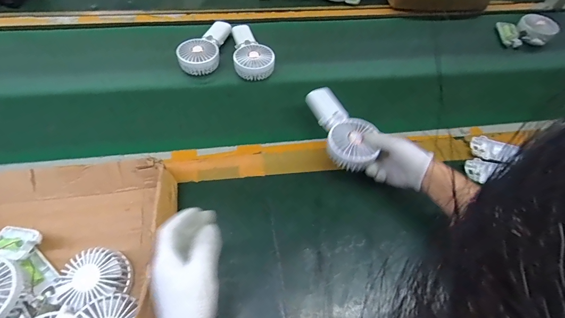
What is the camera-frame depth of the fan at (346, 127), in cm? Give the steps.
Opposite edges: (305, 98), (377, 157)
Actual size across the view ≈ 16.6 cm
Size in the image = √((377 − 305)² + (157 − 98)²) = 93 px
Focal length ≈ 320 px
Distance = focal length × actual size ÷ size in the image = 320 × 16.6 ÷ 93 = 57.1 cm
